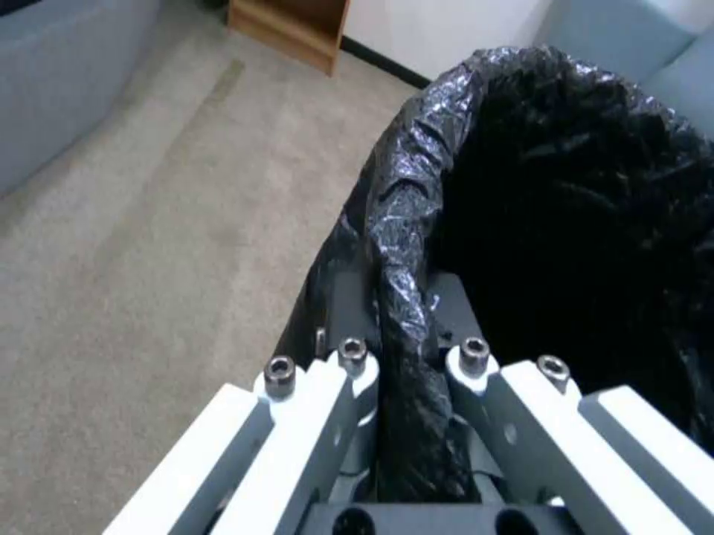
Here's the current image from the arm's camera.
**Which one is less deep in the scene, the spot at pixel column 452, row 418 or the spot at pixel column 132, row 249?**
The spot at pixel column 452, row 418.

**Say how far the spot at pixel column 550, row 122 is from the spot at pixel column 132, row 249.**
About 612 mm.

**I'd like the distance from the camera to the spot at pixel column 550, row 122.**
About 172 mm.

**Please report the distance between the lens and the spot at pixel column 79, row 219.**
About 572 mm.

